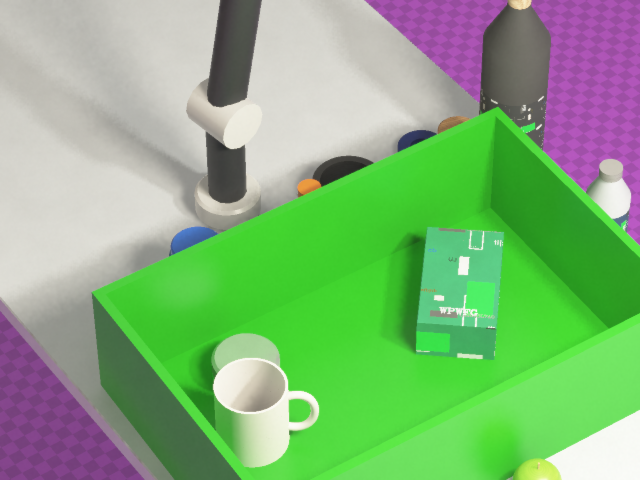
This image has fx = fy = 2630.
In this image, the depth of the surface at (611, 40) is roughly 15 ft.
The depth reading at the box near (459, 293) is 11 ft.
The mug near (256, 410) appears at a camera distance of 11 ft.
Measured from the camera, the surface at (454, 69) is 15 ft away.
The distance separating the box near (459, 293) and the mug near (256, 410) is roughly 1 ft.
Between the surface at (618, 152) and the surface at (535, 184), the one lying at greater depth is the surface at (618, 152).
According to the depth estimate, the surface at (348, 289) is 11 ft from the camera.
